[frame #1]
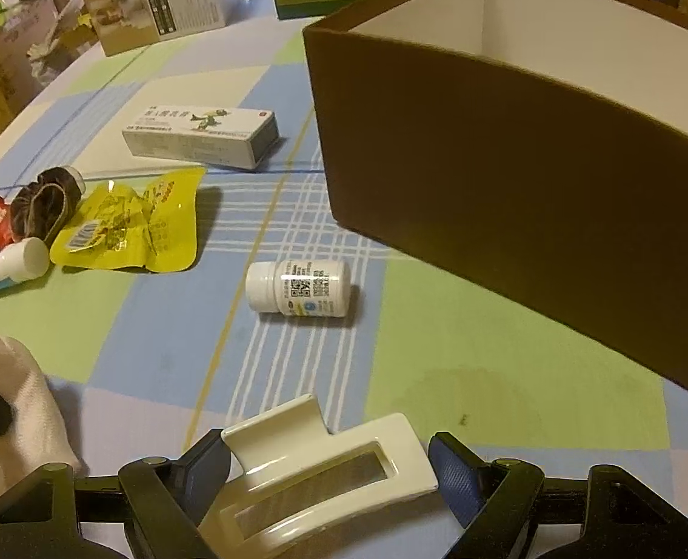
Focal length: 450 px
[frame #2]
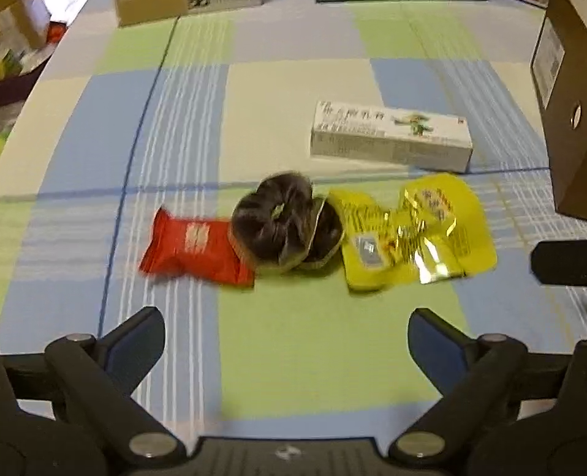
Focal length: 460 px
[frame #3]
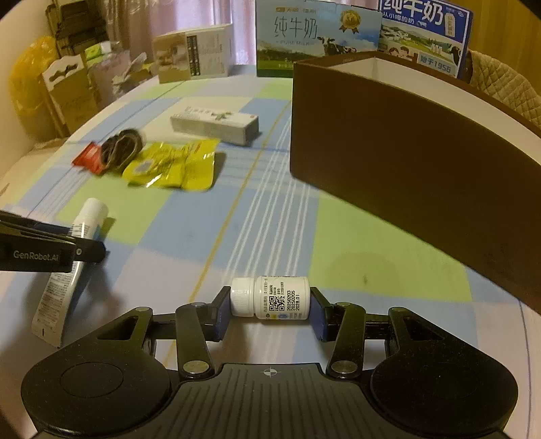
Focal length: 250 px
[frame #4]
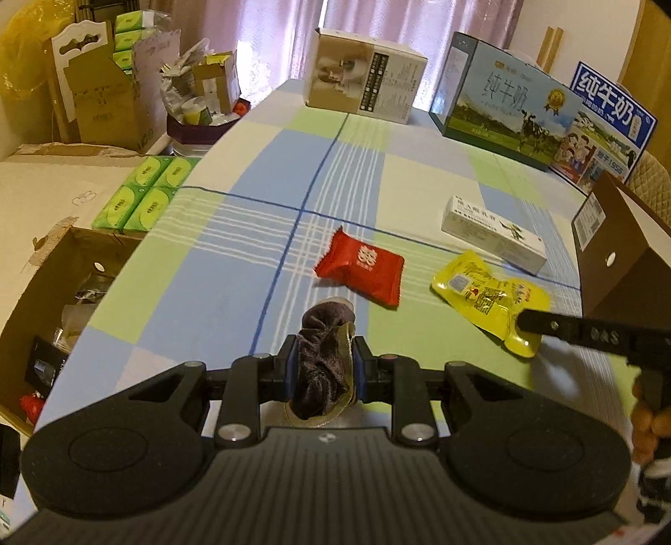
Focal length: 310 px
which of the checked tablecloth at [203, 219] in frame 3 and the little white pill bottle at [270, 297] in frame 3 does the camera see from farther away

the checked tablecloth

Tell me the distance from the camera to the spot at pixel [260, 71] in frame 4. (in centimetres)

126.8 centimetres

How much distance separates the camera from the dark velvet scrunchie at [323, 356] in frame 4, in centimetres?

14.4 centimetres

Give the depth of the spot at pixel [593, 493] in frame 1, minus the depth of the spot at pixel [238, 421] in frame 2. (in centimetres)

-15.5 centimetres

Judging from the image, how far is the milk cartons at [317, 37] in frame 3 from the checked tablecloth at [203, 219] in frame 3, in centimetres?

48.7 centimetres

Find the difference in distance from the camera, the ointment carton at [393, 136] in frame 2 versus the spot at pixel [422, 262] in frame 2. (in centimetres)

4.7 centimetres

